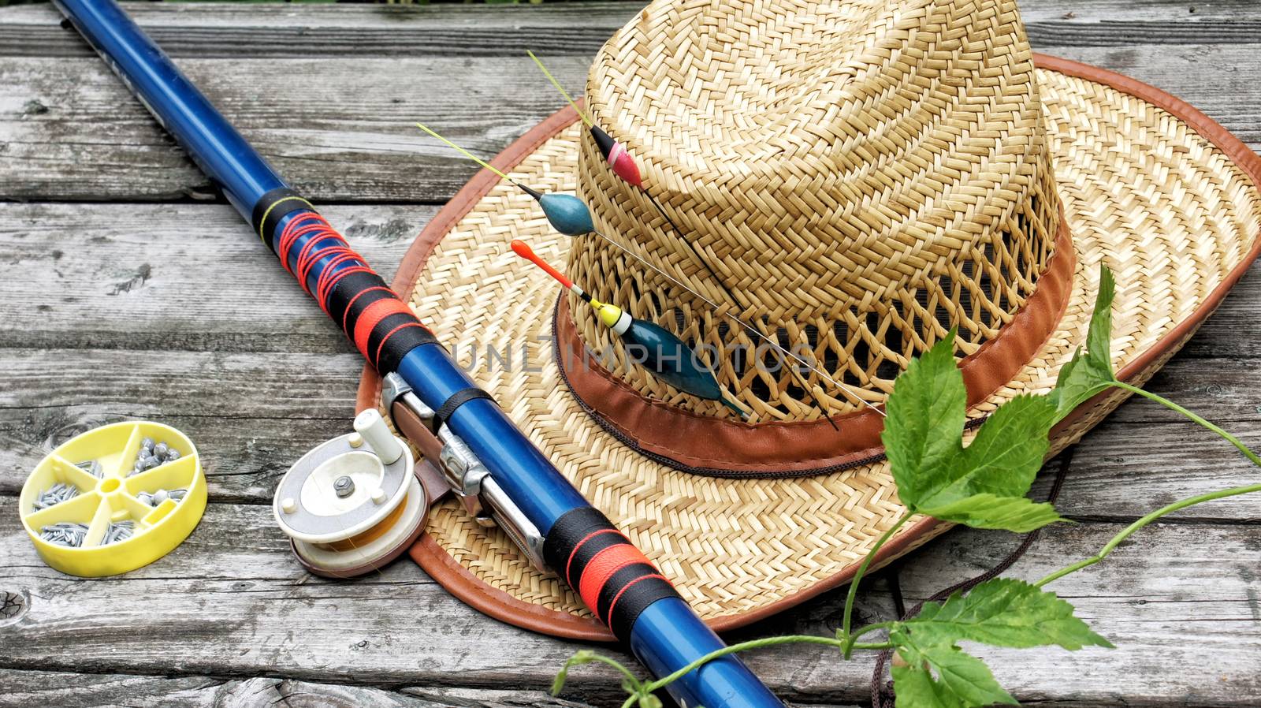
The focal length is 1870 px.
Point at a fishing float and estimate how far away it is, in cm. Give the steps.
Position in the image: (583, 225)
Endpoints: (416, 123), (882, 414)
Apparent size = √((882 - 416)² + (414 - 123)²) = 549 px
True size ≈ 19.3 cm
Depth = focal length × true size / apparent size = 1870 × 19.3 / 549 = 65.7 cm
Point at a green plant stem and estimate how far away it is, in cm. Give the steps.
Position in the image: (760, 645)
Endpoints: (643, 685), (888, 642)
Apparent size = √((888 - 643)² + (685 - 642)²) = 249 px
True size ≈ 7.9 cm
Depth = focal length × true size / apparent size = 1870 × 7.9 / 249 = 59.3 cm
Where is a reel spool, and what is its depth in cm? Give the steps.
Position in the image: (352, 501)
Endpoints: (304, 565), (399, 439)
Apparent size = √((399 - 304)² + (565 - 439)²) = 158 px
True size ≈ 6.1 cm
Depth = focal length × true size / apparent size = 1870 × 6.1 / 158 = 72.2 cm
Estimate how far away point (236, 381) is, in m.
0.820
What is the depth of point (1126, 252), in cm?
75.7
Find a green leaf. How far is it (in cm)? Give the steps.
Position in the image: (1004, 619)
Endpoints: (905, 621), (1110, 644)
Apparent size = √((1110 - 905)² + (644 - 621)²) = 206 px
True size ≈ 6.0 cm
Depth = focal length × true size / apparent size = 1870 × 6.0 / 206 = 54.5 cm
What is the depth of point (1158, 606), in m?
0.682
